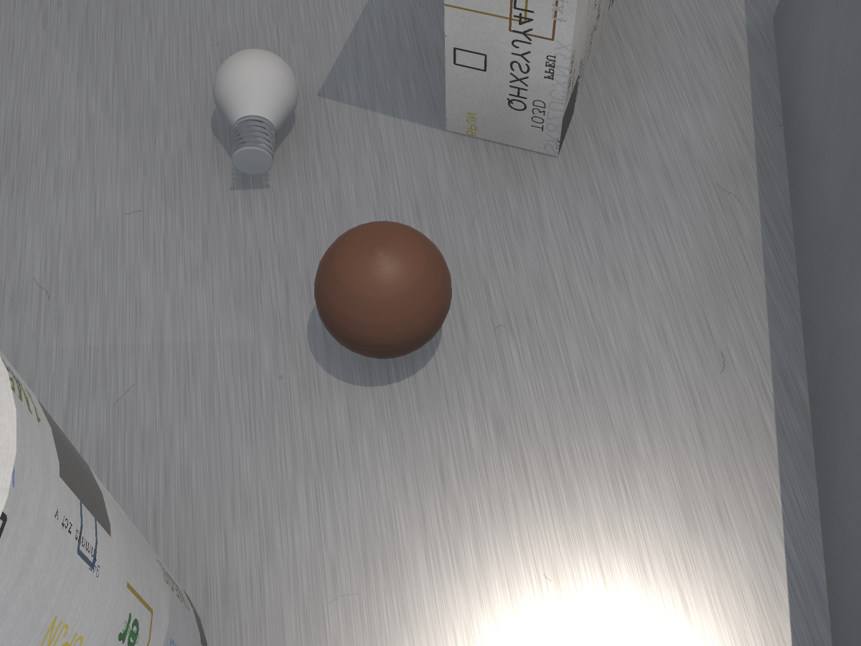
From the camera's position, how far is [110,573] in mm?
156

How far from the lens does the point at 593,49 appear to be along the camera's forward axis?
12.36 inches

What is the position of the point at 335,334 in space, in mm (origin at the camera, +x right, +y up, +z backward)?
(-23, -3, -249)

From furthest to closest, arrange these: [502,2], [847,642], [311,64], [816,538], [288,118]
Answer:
[311,64]
[288,118]
[502,2]
[816,538]
[847,642]

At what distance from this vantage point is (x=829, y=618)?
0.23 meters

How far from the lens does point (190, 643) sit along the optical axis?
20.4cm

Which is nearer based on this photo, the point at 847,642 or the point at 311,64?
the point at 847,642

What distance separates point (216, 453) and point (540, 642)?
0.09 meters

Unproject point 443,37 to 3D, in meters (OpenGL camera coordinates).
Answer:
(0.004, 0.092, -0.327)

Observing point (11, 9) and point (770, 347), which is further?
point (11, 9)

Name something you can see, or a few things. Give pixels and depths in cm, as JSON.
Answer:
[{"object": "ball", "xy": [382, 289], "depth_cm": 23.8}]

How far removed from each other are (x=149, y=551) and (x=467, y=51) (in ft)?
0.52

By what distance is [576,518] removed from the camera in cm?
24.1

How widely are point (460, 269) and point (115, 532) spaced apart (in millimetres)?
140

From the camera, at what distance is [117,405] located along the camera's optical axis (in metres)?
0.26

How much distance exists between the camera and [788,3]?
30.9 centimetres

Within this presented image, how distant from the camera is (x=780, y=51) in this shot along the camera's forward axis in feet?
1.03

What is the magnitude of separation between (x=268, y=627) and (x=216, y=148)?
14.6cm
